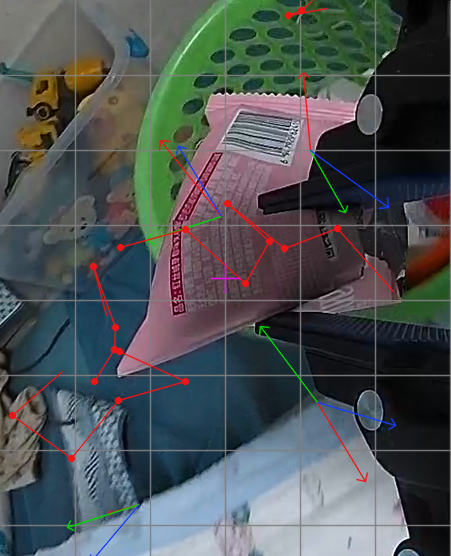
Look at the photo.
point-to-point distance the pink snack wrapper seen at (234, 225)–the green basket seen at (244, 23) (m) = 0.282
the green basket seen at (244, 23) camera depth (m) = 0.357
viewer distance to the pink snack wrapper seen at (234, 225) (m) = 0.137
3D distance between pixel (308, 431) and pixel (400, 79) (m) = 0.230
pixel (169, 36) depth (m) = 0.905
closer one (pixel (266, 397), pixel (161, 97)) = pixel (161, 97)
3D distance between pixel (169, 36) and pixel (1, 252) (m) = 0.509
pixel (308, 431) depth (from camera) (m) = 0.271
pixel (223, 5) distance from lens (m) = 0.345
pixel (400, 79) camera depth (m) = 0.071
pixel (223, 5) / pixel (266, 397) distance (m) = 0.446
